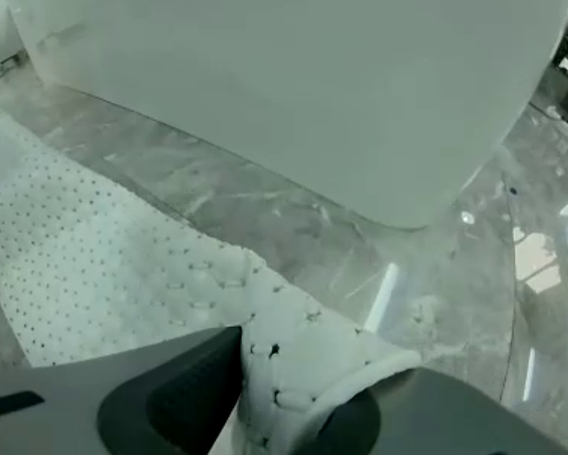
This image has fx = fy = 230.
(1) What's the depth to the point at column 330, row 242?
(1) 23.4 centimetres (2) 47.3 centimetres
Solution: (1)
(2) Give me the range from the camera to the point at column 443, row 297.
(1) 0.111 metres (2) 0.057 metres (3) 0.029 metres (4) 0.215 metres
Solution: (4)
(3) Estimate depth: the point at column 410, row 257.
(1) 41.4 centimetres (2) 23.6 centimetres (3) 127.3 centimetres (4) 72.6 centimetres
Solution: (2)
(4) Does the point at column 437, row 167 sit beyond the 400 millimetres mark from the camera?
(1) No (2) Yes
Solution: (1)
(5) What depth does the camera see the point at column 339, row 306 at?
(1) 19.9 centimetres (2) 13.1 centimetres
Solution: (1)
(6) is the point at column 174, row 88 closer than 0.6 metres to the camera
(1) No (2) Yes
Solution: (2)
